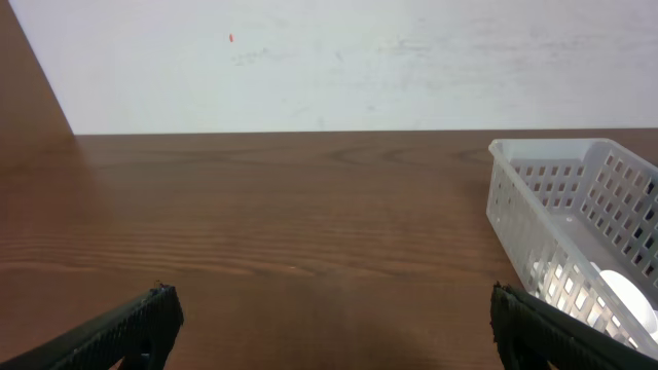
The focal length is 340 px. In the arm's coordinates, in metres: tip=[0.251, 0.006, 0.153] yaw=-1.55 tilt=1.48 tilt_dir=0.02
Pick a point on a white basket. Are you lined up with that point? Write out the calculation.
White basket: at (572, 206)
Spot straight below the gripper: below the image
Offset right in the image ~ 0.273 m
Offset up in the image ~ 0.253 m
Image right, in the arm's axes = (cos(yaw), sin(yaw)) = (cos(-1.55), sin(-1.55)) = (0.021, -1.000)
Image up, in the arm's axes = (-sin(yaw), cos(yaw)) = (1.000, 0.021)
Move = offset right * image right + offset up * image up = 0.273 * (0.021, -1.000) + 0.253 * (1.000, 0.021) = (0.259, -0.268) m
New position = tip + move = (0.251, 0.006) + (0.259, -0.268) = (0.510, -0.262) m
Distance to move = sqrt(0.259**2 + (-0.268)**2) = 0.373 m
Lined up (within 0.02 m)? 0.373 >= 0.02, so no
